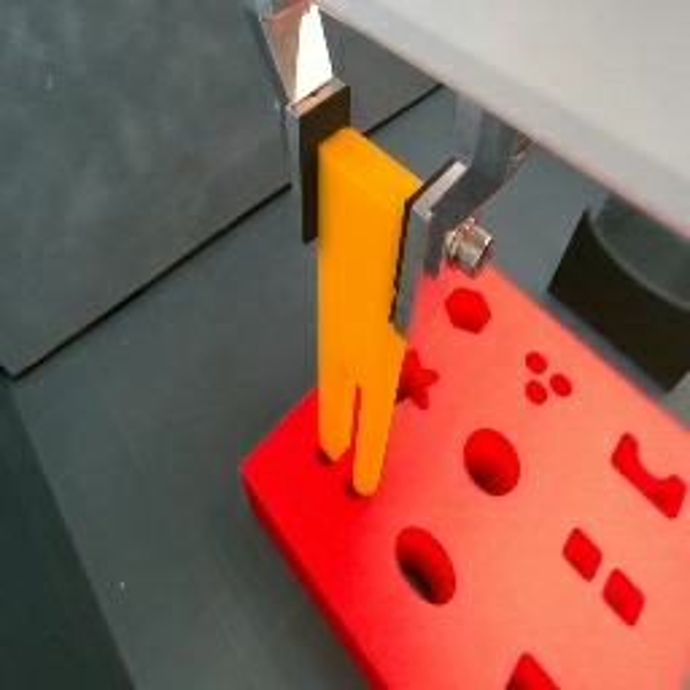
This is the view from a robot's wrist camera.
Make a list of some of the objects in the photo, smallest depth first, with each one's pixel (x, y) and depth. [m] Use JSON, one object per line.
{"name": "black plastic part", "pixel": [332, 114], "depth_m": 0.140}
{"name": "red block with holes", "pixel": [526, 526], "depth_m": 0.249}
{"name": "black plastic part", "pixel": [626, 276], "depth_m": 0.344}

